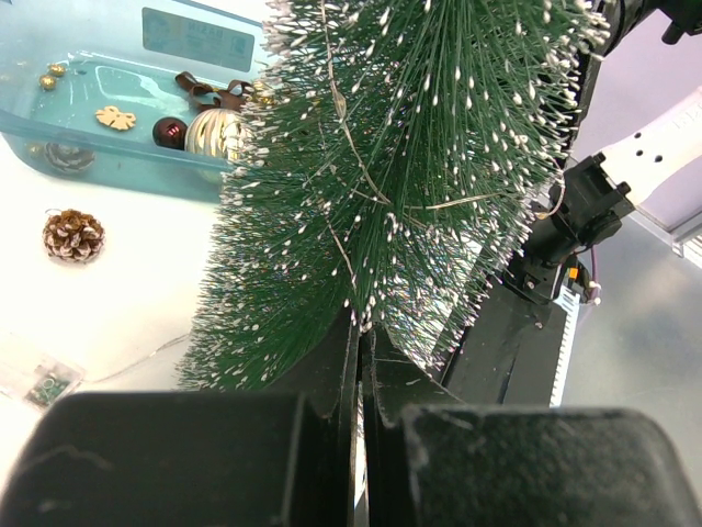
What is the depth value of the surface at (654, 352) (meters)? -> It's roughly 0.587 meters from the lens.
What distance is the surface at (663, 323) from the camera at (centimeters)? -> The depth is 63.3 centimeters.
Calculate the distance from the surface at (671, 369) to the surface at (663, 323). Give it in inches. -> Approximately 3.1 inches.
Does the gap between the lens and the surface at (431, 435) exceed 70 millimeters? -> No.
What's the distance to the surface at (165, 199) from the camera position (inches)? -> The surface at (165, 199) sits about 16.8 inches away.
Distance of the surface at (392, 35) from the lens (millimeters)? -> The surface at (392, 35) sits about 113 millimeters away.
